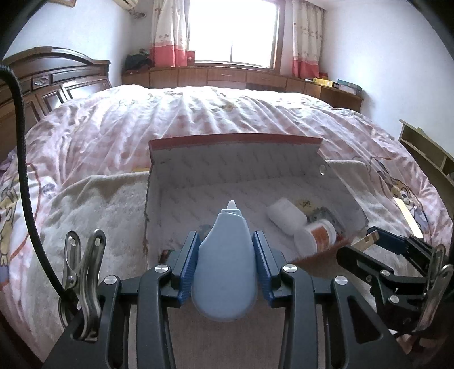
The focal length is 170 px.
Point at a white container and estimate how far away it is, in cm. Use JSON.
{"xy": [285, 216], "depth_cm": 22.2}
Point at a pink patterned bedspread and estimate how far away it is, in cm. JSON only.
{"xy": [199, 113], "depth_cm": 43.8}
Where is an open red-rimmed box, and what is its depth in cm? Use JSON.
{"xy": [235, 142], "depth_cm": 23.8}
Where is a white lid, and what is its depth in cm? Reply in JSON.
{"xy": [304, 240], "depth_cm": 18.6}
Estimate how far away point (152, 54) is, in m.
1.654
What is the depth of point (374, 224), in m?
0.239
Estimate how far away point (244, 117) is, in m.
0.456
